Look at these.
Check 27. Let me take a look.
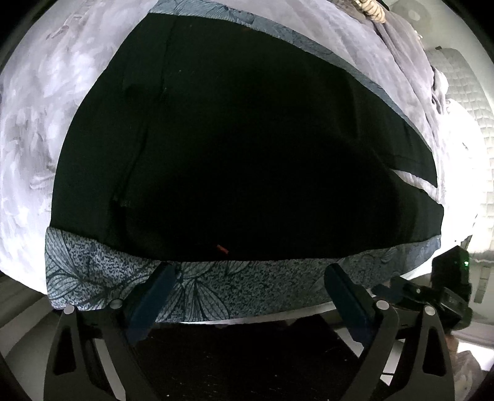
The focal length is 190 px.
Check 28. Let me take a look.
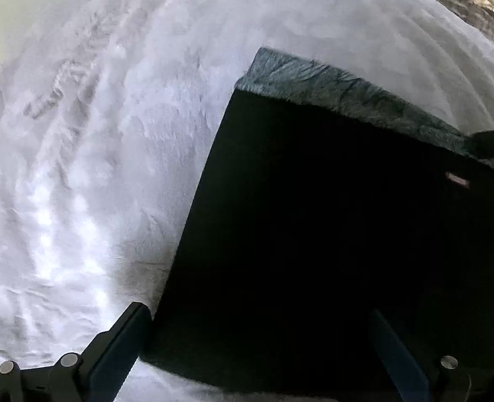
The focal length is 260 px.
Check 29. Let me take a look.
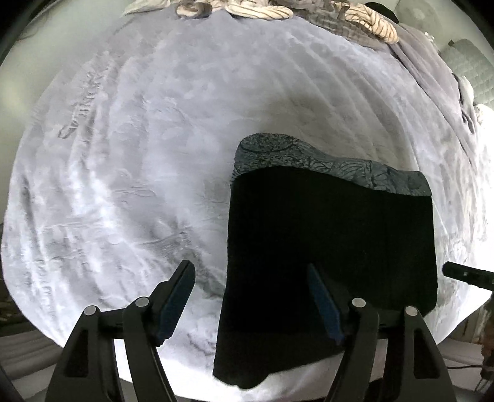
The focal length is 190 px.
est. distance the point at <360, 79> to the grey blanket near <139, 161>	16.5 inches.
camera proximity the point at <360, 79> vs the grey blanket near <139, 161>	The grey blanket near <139, 161>.
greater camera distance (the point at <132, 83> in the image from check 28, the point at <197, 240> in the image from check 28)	The point at <132, 83> in the image from check 28.
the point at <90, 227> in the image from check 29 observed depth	7.1 inches.
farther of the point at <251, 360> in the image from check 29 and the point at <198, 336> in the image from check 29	The point at <198, 336> in the image from check 29.
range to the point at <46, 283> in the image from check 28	4.9 inches.
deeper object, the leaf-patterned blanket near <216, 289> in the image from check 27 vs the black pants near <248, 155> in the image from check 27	The black pants.
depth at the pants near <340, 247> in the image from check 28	4.8 inches.
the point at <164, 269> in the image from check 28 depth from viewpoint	4.8 inches.
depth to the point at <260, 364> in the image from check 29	3.9 inches.
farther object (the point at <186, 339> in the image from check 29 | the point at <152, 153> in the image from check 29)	The point at <152, 153> in the image from check 29.
